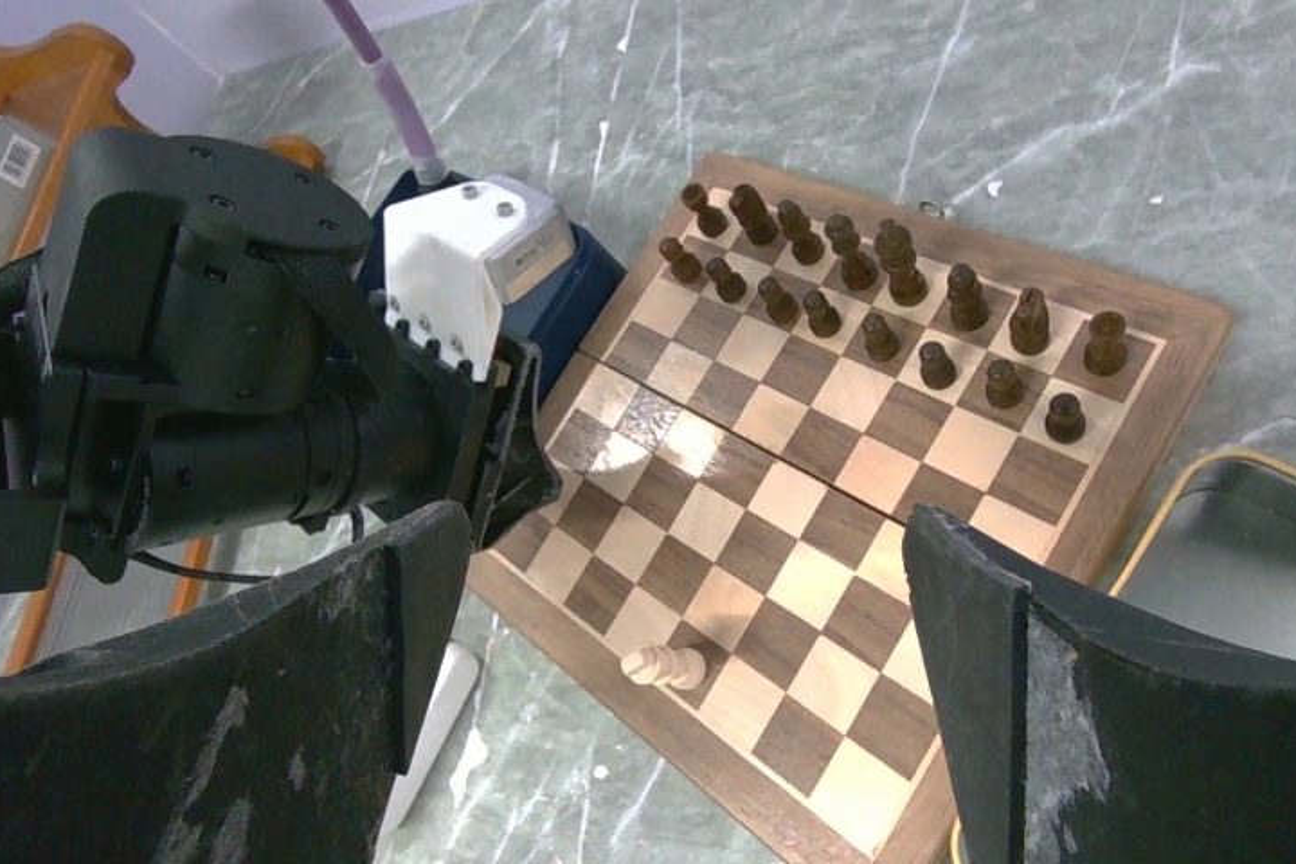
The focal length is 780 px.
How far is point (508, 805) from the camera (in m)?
0.399
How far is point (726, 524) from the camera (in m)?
0.375
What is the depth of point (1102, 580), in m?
0.308
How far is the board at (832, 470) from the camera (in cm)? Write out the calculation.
Actual size: about 28.6 cm
Edges: (674, 764), (964, 227)
Size in pixels = sqrt((964 - 674)^2 + (764 - 227)^2) = 610 px
Distance = focal length * actual size / size in pixels = 780 * 28.6 / 610 = 36.6 cm
